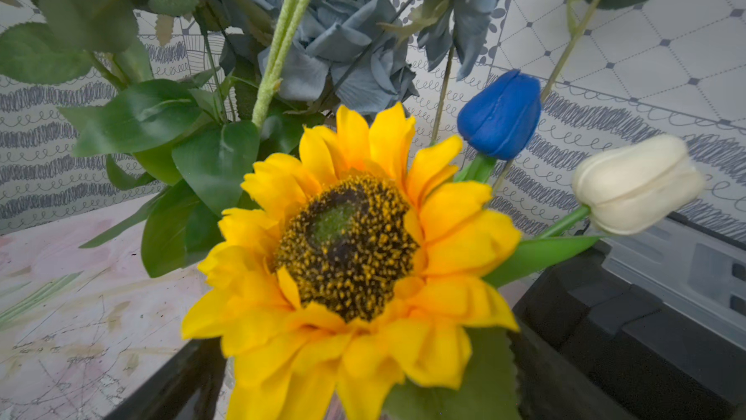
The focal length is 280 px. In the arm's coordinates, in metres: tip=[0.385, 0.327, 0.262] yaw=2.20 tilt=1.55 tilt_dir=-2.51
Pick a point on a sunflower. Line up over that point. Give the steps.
Sunflower: pixel (351, 257)
Spot straight below the gripper: (359, 331)
Gap right in the picture ~ -0.005 m
Gap up in the picture ~ -0.002 m
Picture right, in the arm's axes = (cos(yaw), sin(yaw)) = (cos(2.20), sin(2.20)) = (-0.589, 0.808)
Picture up, in the arm's axes = (-sin(yaw), cos(yaw)) = (-0.808, -0.589)
Move = gap right * picture right + gap up * picture up = -0.005 * (-0.589, 0.808) + (-0.002) * (-0.808, -0.589) = (0.005, -0.003) m
Target = tip + move = (0.385, 0.327) + (0.005, -0.003) = (0.390, 0.324) m
Distance to move = sqrt(0.005**2 + (-0.003)**2) = 0.006 m
Lined up already (within 0.02 m)? 0.006 < 0.02, so yes
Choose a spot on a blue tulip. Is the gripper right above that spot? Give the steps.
Blue tulip: pixel (500, 114)
Spot straight below the gripper: (359, 331)
Gap right in the picture ~ 0.064 m
Gap up in the picture ~ 0.074 m
Picture right, in the arm's axes = (cos(yaw), sin(yaw)) = (cos(2.20), sin(2.20)) = (-0.589, 0.808)
Picture up, in the arm's axes = (-sin(yaw), cos(yaw)) = (-0.808, -0.589)
Move = gap right * picture right + gap up * picture up = 0.064 * (-0.589, 0.808) + 0.074 * (-0.808, -0.589) = (-0.097, 0.008) m
Target = tip + move = (0.385, 0.327) + (-0.097, 0.008) = (0.288, 0.335) m
Distance to move = sqrt((-0.097)**2 + 0.008**2) = 0.097 m
Lined up (within 0.02 m)? 0.097 >= 0.02, so no
